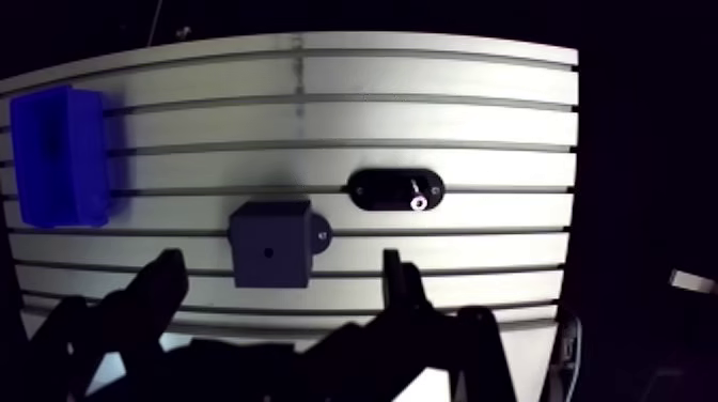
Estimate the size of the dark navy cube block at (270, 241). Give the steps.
Real span ~ 8.7 cm
Endpoints: (270, 202), (270, 287)
Span in pixels = 287 - 202 = 85 px
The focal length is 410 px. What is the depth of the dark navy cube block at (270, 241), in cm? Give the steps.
Distance from the camera = focal length * real span / span in pixels = 410 * 8.7 / 85 = 42.0 cm
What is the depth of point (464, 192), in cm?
45.7
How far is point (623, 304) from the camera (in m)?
1.511
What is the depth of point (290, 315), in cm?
48.7
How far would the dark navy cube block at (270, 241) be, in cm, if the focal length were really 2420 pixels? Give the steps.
Distance from the camera = focal length * real span / span in pixels = 2420 * 8.7 / 85 = 247.7 cm
